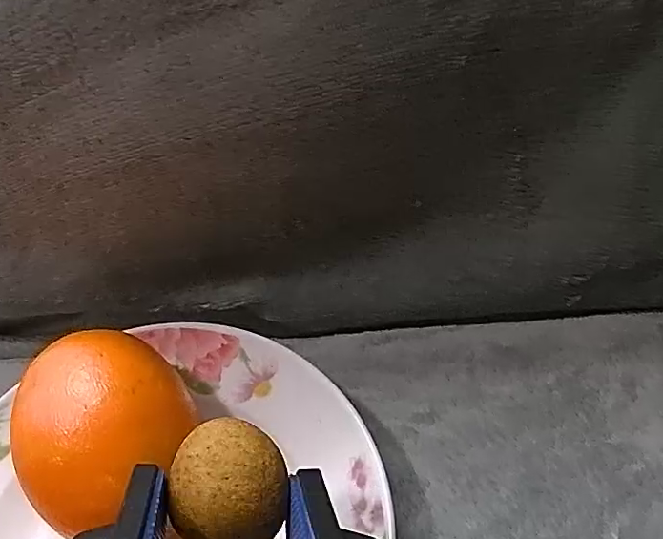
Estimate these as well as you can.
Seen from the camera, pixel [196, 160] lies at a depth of 7.2 inches.
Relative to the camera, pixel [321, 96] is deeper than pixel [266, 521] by 2.3 inches.
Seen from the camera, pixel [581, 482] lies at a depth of 6.7 inches.
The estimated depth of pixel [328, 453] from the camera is 6.9 inches.
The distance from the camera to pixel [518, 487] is 6.9 inches.
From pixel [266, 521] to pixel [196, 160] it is 4.6 inches.
